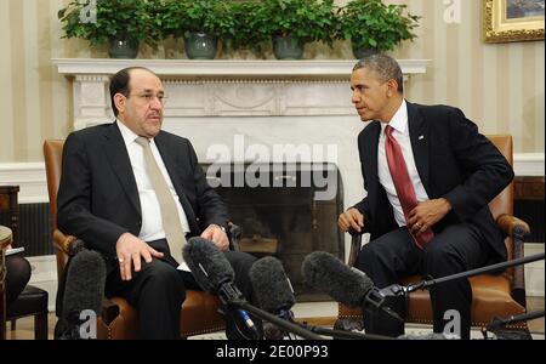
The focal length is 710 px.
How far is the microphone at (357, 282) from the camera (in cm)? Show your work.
Opposite edges: (302, 262), (402, 318)
True size parallel to the image plane ≈ 23.0 cm
Apparent size = √((402 − 302)² + (318 − 262)²) = 115 px
Depth = focal length × true size ÷ apparent size = 710 × 23.0 ÷ 115 = 142.0 cm
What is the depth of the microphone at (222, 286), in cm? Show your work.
Opposite edges: (192, 237), (252, 339)
True size parallel to the image plane ≈ 23.1 cm
Apparent size = √((252 − 192)² + (339 − 237)²) = 118 px
Depth = focal length × true size ÷ apparent size = 710 × 23.1 ÷ 118 = 139.0 cm
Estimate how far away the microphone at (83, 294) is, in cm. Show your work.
Opposite edges: (86, 249), (74, 339)
True size parallel to the image plane ≈ 19.9 cm
Apparent size = √((86 − 74)² + (339 − 249)²) = 91 px
Depth = focal length × true size ÷ apparent size = 710 × 19.9 ÷ 91 = 155.3 cm
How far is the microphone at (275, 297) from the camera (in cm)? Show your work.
Opposite edges: (263, 256), (284, 338)
True size parallel to the image plane ≈ 16.4 cm
Apparent size = √((284 − 263)² + (338 − 256)²) = 85 px
Depth = focal length × true size ÷ apparent size = 710 × 16.4 ÷ 85 = 137.0 cm
